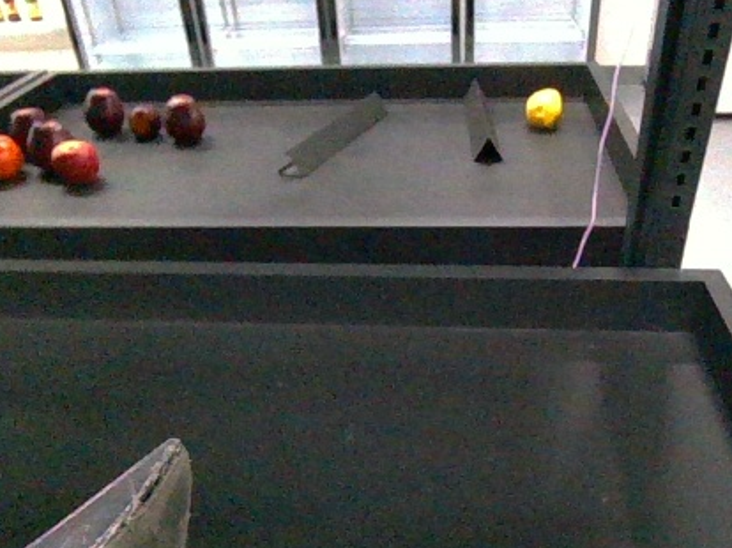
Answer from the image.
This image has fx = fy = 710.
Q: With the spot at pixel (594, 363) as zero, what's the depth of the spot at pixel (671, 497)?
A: -16.5cm
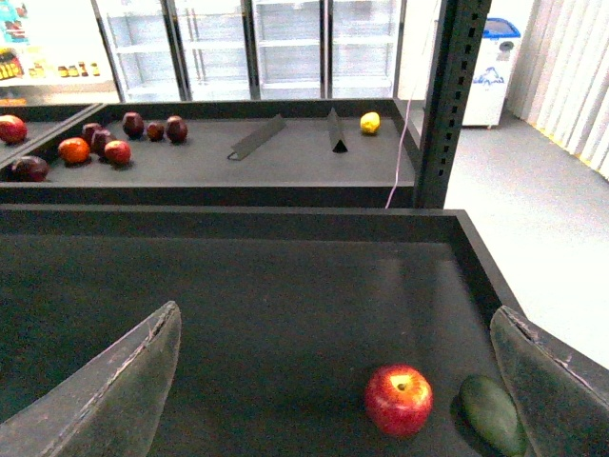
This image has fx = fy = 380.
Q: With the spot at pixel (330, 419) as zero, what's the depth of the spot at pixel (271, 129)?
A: 87.3cm
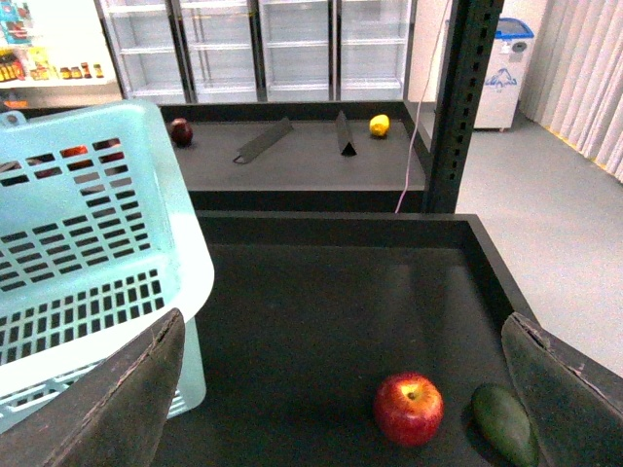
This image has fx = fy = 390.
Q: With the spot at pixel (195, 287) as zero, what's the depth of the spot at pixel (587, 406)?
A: -13.5cm
